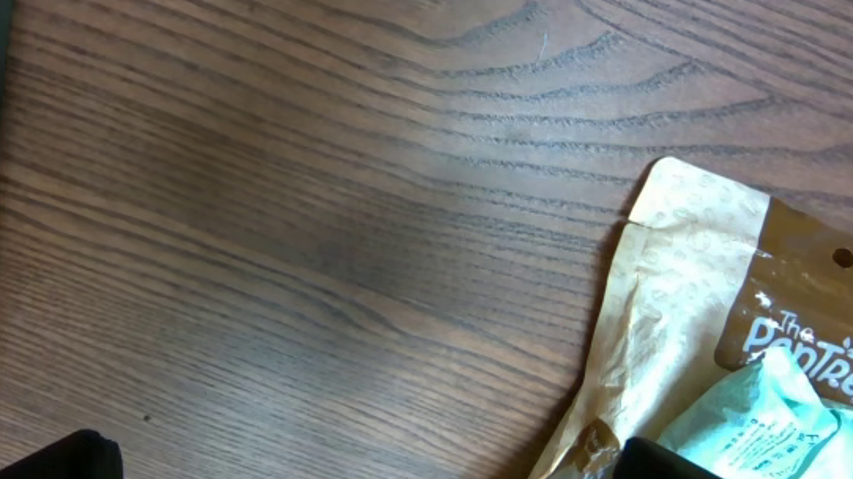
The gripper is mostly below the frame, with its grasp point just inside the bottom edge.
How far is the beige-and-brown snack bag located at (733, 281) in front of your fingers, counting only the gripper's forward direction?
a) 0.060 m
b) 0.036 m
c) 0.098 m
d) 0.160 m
c
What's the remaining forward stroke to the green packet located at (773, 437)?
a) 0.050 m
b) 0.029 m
a
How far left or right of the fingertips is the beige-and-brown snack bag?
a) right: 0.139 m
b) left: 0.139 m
a
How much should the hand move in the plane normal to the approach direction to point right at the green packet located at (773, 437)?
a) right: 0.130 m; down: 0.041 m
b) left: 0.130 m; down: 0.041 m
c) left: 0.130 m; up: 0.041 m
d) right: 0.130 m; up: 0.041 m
a
